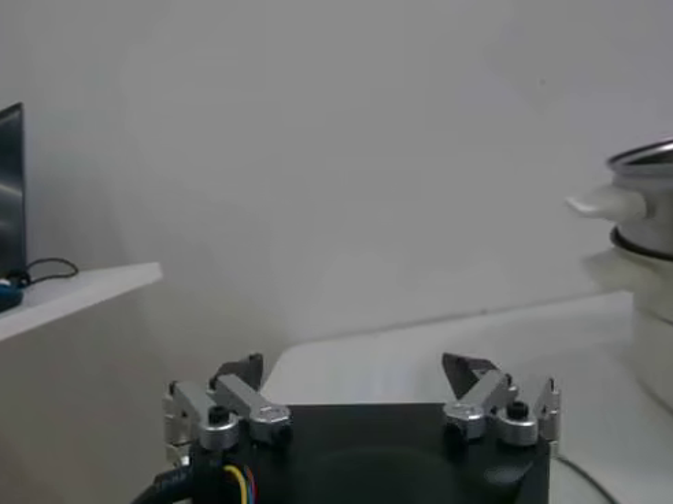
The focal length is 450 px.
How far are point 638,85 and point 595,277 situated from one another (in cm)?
38.1

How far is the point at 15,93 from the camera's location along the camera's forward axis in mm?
766

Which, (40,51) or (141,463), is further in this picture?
(141,463)

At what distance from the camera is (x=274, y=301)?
0.769 m

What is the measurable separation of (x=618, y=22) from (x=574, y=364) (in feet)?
1.501

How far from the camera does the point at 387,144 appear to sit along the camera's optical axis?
2.261ft

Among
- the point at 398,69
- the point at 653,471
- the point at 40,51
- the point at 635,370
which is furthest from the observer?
the point at 40,51

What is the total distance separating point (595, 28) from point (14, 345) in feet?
3.692

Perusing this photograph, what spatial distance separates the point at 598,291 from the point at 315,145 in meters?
0.482

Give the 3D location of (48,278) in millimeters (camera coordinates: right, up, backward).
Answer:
(-372, -34, -571)

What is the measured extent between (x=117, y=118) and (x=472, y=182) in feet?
1.917

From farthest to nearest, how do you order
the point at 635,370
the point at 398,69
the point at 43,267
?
the point at 43,267, the point at 398,69, the point at 635,370

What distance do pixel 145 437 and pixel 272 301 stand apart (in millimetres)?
393

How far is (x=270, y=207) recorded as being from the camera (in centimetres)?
73.7

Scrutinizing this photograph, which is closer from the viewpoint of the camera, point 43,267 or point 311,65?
point 311,65

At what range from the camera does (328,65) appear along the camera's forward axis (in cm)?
67.8

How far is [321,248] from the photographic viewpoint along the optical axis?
29.09 inches

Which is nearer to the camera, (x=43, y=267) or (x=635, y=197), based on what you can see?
(x=635, y=197)

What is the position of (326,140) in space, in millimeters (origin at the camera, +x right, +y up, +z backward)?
(-15, 172, -701)

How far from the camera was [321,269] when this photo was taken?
746 mm

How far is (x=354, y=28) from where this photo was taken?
66.1cm

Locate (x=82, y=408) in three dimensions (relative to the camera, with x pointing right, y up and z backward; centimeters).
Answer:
(-50.2, -31.0, -87.3)

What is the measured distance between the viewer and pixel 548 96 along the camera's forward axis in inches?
25.30
